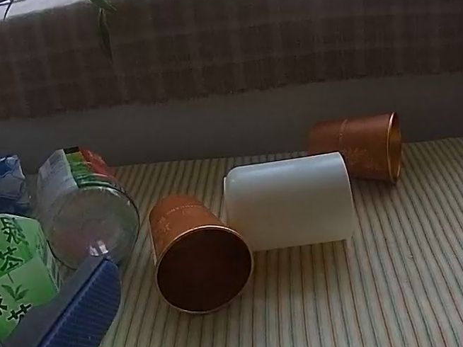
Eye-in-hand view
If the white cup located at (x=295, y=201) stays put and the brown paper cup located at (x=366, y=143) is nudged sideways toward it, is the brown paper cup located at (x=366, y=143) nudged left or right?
left
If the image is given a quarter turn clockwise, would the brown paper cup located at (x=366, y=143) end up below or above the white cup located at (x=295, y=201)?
below
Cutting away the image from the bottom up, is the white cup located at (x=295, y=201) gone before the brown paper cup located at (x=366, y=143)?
yes
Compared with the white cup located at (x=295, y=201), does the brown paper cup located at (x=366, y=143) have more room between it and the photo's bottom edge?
yes
